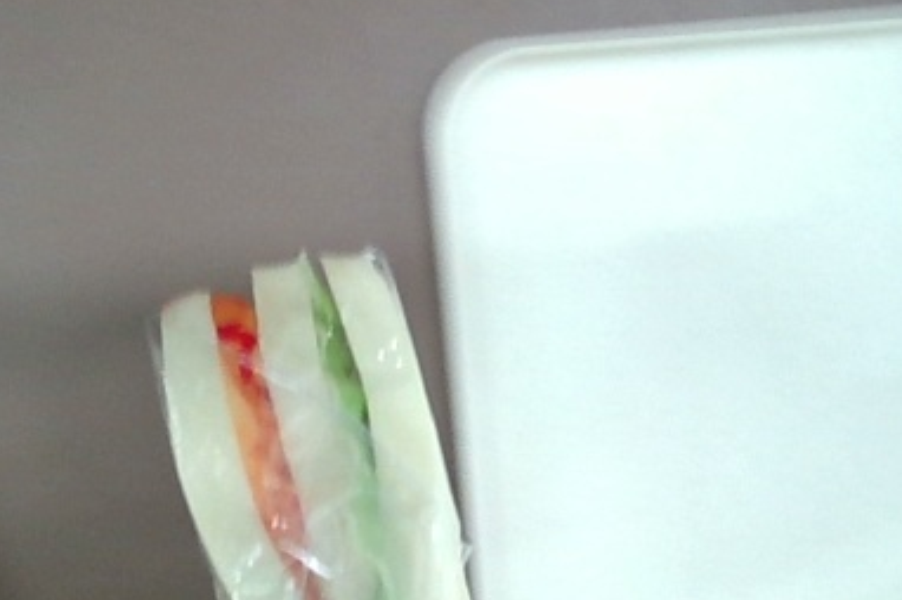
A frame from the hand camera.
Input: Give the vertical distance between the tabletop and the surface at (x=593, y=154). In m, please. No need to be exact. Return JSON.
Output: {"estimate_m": 0.00}
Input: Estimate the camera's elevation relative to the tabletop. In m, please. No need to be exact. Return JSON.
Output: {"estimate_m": 0.36}
